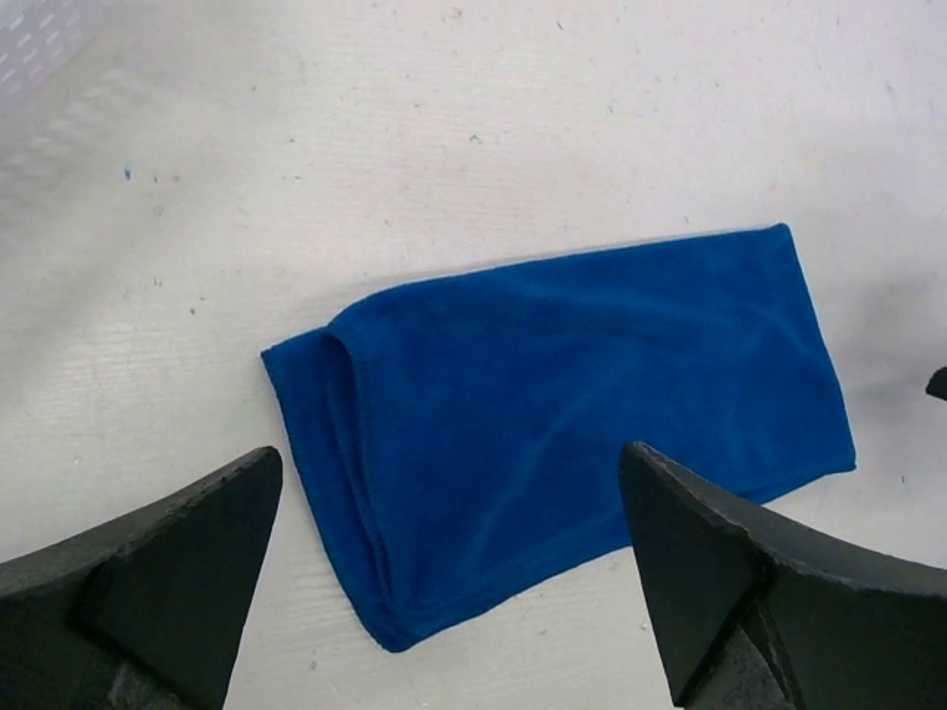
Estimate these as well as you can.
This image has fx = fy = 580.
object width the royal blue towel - 15 cm
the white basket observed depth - 23 cm
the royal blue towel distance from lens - 26 cm
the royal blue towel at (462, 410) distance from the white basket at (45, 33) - 23 cm
